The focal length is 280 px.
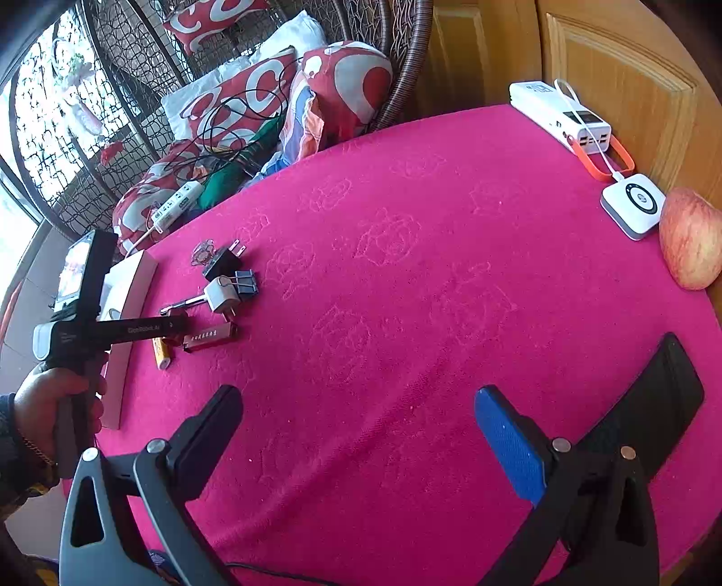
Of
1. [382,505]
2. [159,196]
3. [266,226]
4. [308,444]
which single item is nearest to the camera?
[382,505]

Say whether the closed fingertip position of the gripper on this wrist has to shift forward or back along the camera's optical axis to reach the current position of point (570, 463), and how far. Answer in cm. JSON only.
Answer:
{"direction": "back", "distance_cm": 7.6}

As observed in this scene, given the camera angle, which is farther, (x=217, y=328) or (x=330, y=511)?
(x=217, y=328)

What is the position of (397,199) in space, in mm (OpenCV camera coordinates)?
(40, -107, 269)

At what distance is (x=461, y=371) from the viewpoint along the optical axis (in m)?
0.177

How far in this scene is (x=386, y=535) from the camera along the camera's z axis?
14.1cm

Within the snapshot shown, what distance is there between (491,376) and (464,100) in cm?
66.8

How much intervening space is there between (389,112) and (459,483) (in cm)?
43.6

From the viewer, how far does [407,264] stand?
0.231 meters

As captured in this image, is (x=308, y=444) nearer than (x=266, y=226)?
Yes

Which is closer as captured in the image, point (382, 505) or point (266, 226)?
point (382, 505)

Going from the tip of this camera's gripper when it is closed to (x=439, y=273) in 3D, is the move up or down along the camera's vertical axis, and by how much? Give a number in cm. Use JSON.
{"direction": "up", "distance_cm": 6.1}

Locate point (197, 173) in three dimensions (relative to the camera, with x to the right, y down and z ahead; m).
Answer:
(-0.412, -0.335, 0.570)

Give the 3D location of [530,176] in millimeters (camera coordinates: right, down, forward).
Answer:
(179, -133, 226)

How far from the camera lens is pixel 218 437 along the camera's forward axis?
0.084 meters

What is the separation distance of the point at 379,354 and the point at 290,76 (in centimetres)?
77.0

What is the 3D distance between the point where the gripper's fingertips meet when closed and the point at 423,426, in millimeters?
74

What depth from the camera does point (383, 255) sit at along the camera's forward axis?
0.800 feet

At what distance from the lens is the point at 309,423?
19.8 cm

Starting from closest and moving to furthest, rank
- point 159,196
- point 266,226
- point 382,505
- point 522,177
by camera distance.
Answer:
point 382,505, point 522,177, point 266,226, point 159,196

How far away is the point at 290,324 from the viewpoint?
246mm

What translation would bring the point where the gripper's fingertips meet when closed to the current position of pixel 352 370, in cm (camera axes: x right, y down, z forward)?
(-0.5, 1.4, 7.7)

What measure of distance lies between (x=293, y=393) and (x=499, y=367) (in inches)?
6.23

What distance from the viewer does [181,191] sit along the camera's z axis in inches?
18.41

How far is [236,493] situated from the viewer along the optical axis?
18.6 cm

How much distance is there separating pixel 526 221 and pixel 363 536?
285 millimetres
